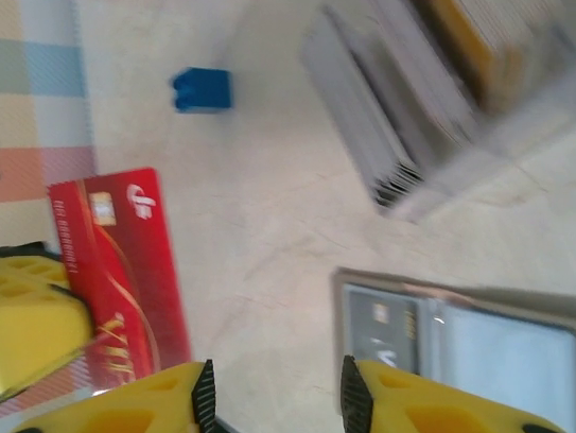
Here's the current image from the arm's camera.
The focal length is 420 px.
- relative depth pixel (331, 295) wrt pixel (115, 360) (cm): 15.3
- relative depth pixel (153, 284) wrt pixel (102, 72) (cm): -48.1
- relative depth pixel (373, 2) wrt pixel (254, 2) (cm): -16.1
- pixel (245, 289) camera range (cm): 38.5
